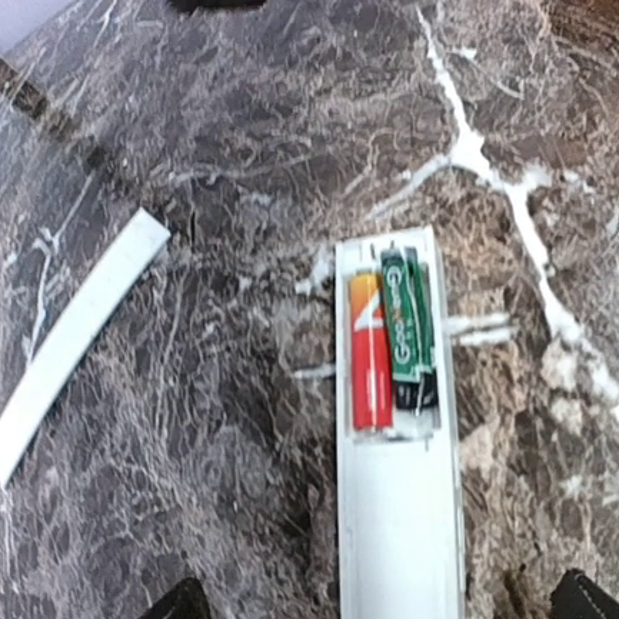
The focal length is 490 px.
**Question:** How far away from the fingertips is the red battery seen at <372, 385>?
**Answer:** approximately 5 centimeters

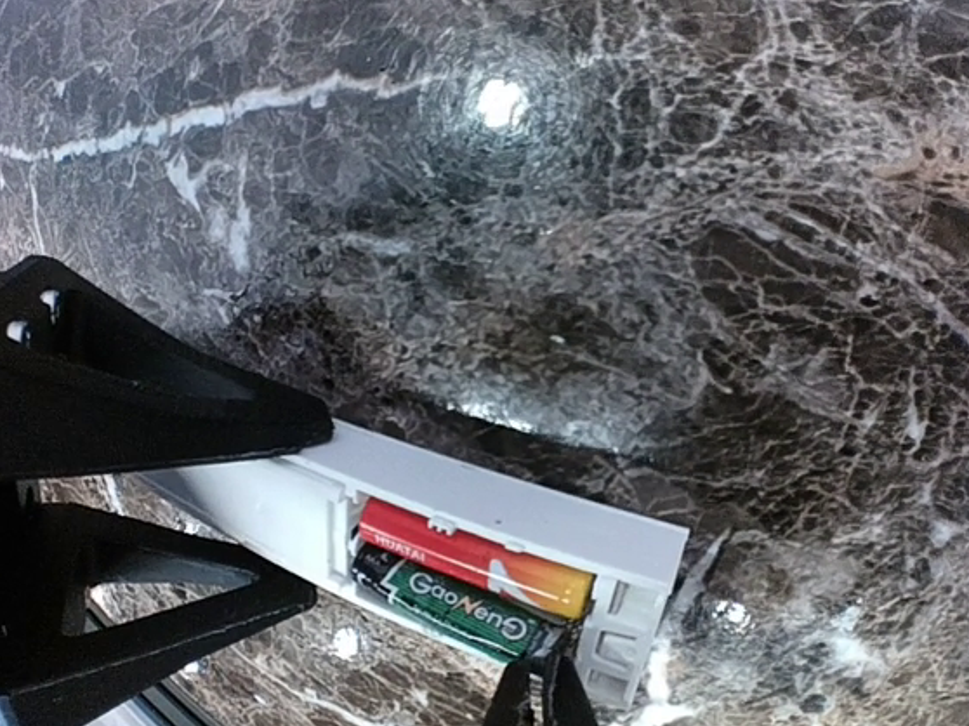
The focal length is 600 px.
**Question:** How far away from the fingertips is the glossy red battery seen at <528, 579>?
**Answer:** approximately 2 centimeters

